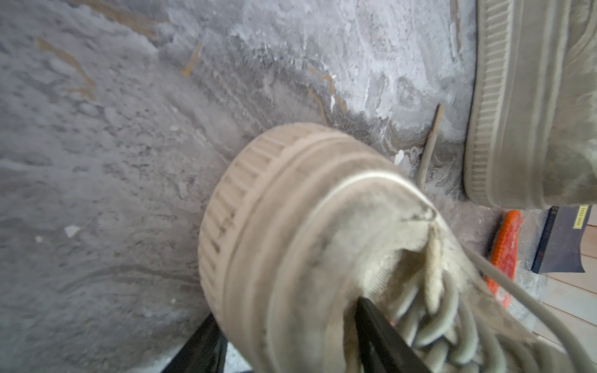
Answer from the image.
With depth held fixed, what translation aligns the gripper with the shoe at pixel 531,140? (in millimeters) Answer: 160 right / 53 up
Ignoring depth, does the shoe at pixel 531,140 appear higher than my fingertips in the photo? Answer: yes
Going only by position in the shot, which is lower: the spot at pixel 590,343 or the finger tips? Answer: the spot at pixel 590,343
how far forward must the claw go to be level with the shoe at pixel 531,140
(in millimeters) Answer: 76
